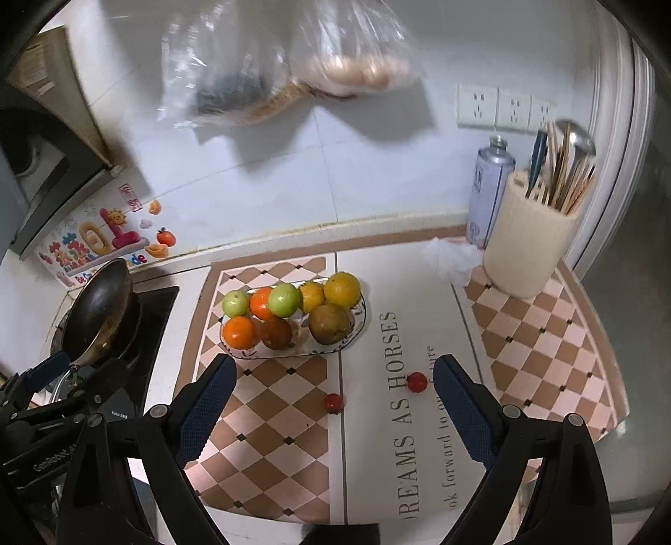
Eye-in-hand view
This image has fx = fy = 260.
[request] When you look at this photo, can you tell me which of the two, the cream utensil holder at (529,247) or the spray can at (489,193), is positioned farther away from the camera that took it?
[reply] The spray can
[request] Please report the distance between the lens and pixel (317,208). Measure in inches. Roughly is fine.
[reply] 22 inches
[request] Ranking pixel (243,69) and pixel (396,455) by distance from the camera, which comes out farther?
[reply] Pixel (396,455)
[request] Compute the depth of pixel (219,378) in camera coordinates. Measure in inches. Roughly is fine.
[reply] 4 inches
